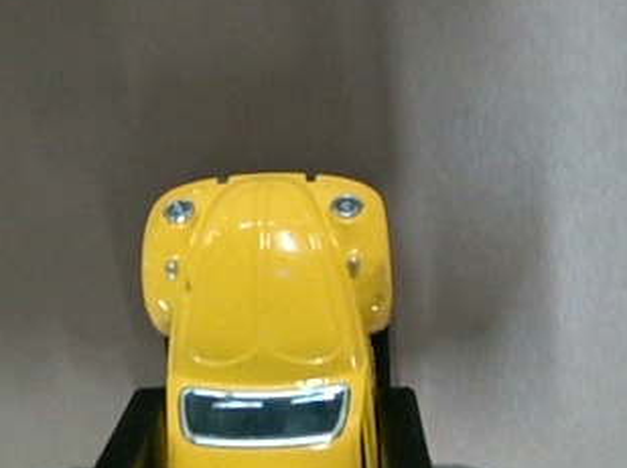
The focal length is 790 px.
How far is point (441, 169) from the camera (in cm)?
16.1
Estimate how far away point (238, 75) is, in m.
0.161
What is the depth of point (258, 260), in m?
0.132
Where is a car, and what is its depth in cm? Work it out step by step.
Location: (266, 266)
Edge pixels: (167, 397), (374, 397)
Apparent size = 374 - 167 = 207 px
Real size: about 3.3 cm
Depth = focal length * real size / apparent size = 790 * 3.3 / 207 = 12.6 cm
